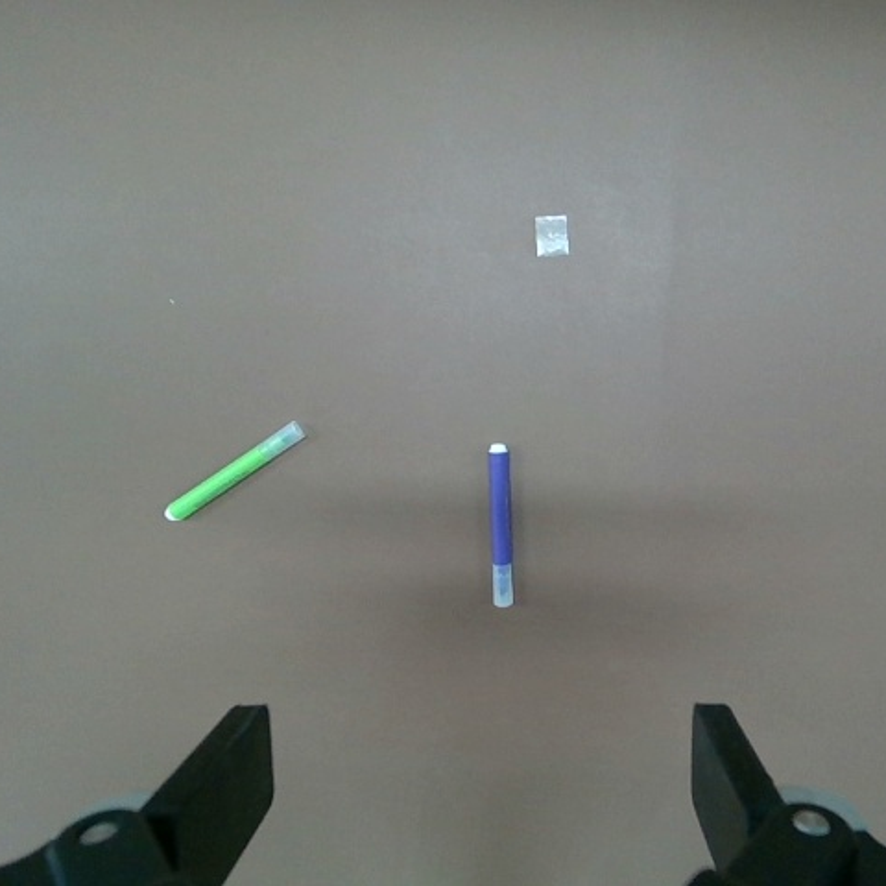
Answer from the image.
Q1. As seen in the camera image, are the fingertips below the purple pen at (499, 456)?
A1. yes

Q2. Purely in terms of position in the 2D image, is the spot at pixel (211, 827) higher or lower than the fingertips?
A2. lower

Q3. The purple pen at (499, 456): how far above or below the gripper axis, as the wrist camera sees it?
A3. up by 2.3 cm

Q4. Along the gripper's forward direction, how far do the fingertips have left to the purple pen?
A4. 40.1 cm

